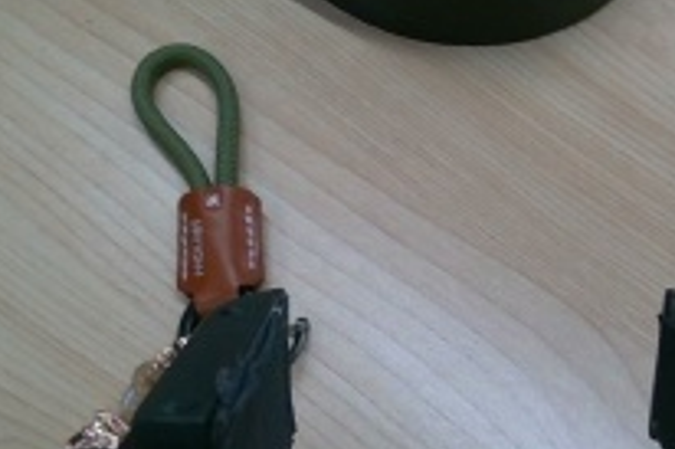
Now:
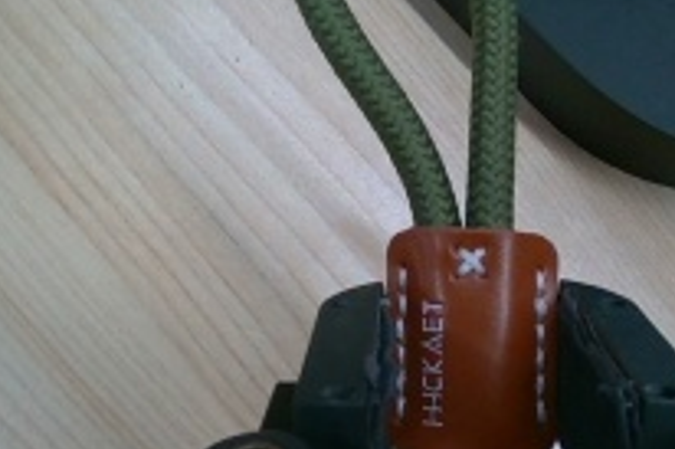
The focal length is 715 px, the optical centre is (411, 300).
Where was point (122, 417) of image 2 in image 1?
[14, 306]
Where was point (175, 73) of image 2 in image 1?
[38, 41]
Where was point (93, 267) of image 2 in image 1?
out of view
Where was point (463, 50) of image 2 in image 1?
out of view
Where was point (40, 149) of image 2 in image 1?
out of view
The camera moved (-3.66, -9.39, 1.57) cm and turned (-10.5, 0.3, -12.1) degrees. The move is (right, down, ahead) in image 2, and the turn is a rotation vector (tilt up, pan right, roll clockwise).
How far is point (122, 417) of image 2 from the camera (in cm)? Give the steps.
Match in image 1: (14, 306)
Lens distortion: small
Corrected for the turn = (14, 306) rotated by (10.5, -0.3, 12.1) degrees = (20, 87)
Disparity in y = 87 - 417 = -330 px
Pixels from centre = 87 - 300 = -213 px
Depth = (focal length * move down - pixels from centre * move ahead) / disparity = (715 * (-9.39) - (-213) * 1.57) / (-330) = (-6713.85 - (-334.41)) / (-330) = -6379.44 / (-330) = 19.3 cm
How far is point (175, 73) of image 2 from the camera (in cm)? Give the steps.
Match in image 1: (38, 41)
Lens distortion: small
Corrected for the turn = (38, 41) rotated by (10.5, -0.3, 12.1) degrees = (79, -204)
Disparity in y = -204 - 73 = -277 px
Pixels from centre = -204 - 300 = -504 px
Depth = (focal length * move down - pixels from centre * move ahead) / disparity = (715 * (-9.39) - (-504) * 1.57) / (-277) = (-6713.85 - (-791.28)) / (-277) = -5922.57 / (-277) = 21.4 cm
